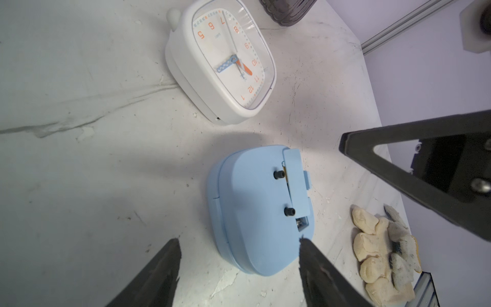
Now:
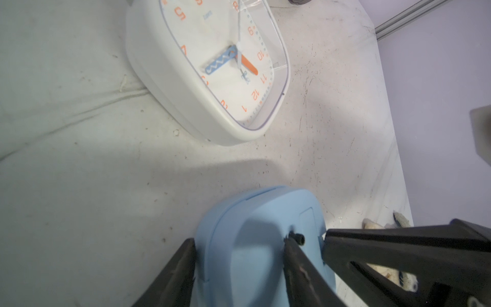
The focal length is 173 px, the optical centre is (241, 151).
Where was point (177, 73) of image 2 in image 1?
[200, 69]
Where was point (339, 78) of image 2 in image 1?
[325, 85]
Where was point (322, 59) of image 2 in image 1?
[309, 69]
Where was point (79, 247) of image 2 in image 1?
[137, 179]
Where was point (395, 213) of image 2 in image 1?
[386, 206]
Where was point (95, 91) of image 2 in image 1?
[145, 84]
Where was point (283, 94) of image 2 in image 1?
[271, 88]
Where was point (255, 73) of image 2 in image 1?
[250, 74]
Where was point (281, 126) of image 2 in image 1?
[273, 119]
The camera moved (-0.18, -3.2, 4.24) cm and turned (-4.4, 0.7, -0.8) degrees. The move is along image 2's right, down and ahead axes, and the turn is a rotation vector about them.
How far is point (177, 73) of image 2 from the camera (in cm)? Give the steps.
Same point in image 1: (200, 69)
Lens distortion: small, but non-square pixels can throw off triangulation
Depth by eye ≈ 7.2 cm
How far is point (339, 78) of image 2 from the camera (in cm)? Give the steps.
Same point in image 1: (325, 85)
Lens distortion: small
With the camera's turn undone = (325, 85) rotated by (4.4, -0.7, 0.8) degrees = (326, 71)
Parallax in x = 326 - 339 = -13 px
Pixels from centre = 326 - 241 = 85 px
Depth = (focal length * move right - pixels from centre * move ahead) / parallax = (173 * (-0.18) - 85 * 4.24) / (-13) = (-31.14 - 360.4) / (-13) = -391.54 / (-13) = 30.1 cm
